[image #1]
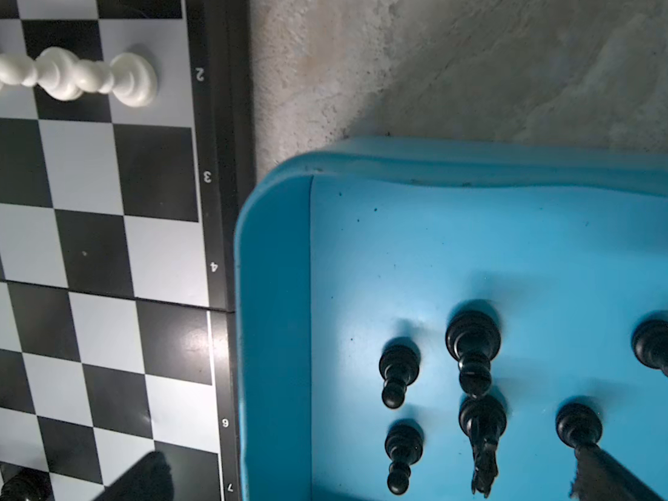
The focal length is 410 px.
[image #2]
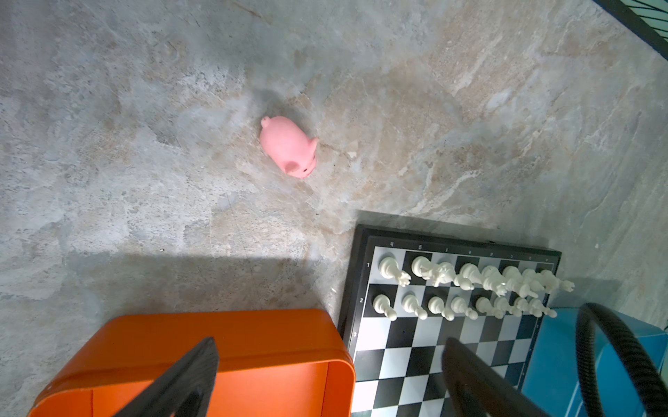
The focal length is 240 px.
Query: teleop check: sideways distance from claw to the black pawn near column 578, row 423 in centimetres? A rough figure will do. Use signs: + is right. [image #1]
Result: 8
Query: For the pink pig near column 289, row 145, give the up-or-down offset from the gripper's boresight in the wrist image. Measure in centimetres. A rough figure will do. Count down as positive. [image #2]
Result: -5
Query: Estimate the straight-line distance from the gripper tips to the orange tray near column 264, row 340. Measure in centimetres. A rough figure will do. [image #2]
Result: 10
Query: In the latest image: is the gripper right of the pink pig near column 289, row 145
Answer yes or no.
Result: Yes.
